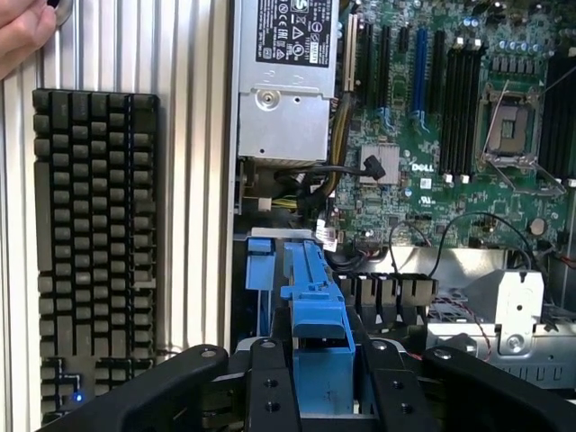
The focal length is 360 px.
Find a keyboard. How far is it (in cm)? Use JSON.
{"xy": [94, 244], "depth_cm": 37.4}
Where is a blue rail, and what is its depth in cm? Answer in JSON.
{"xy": [317, 311], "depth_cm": 12.6}
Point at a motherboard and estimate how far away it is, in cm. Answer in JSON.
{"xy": [449, 136], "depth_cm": 41.0}
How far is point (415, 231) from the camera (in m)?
0.420
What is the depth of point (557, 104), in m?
0.414
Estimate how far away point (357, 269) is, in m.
0.423
